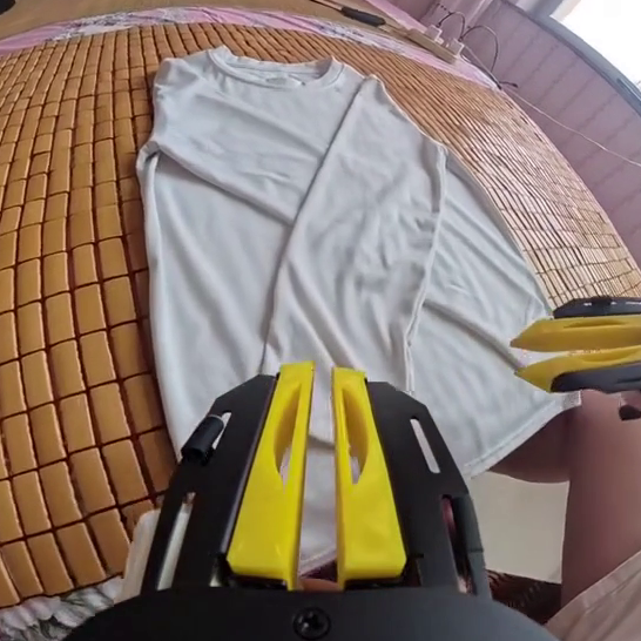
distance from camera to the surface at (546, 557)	89.2 cm
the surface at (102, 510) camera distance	16.4 cm
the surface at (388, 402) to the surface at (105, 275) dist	24.8 cm
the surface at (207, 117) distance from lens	36.5 cm
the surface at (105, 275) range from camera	23.7 cm
